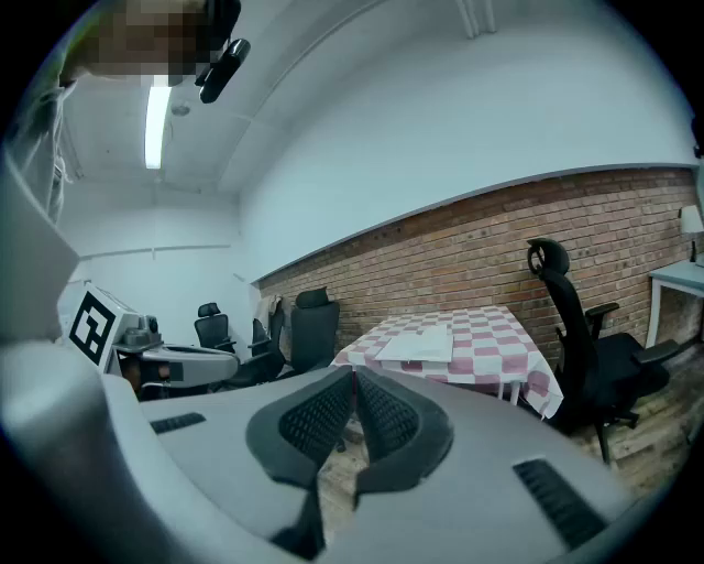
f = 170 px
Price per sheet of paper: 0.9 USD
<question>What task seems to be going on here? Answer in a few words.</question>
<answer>Unclear; the gripper holds nothing</answer>
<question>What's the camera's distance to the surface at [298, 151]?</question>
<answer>The surface at [298, 151] has a depth from the camera of 150 cm.</answer>
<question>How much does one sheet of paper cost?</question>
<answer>One sheet of paper costs 0.9 USD.</answer>
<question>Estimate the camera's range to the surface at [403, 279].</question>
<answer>The distance from the camera to the surface at [403, 279] is 119 cm.</answer>
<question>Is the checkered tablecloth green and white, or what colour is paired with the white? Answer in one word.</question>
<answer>Pink</answer>
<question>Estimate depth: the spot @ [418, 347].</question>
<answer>The spot @ [418, 347] lies at roughly 60 cm from the camera.</answer>
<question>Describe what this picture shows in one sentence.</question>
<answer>A wide-angle view past a gripper's dark jaws shows a room with office chairs, a table covered with a checkered cloth, and a wall that is brick below and white above.</answer>
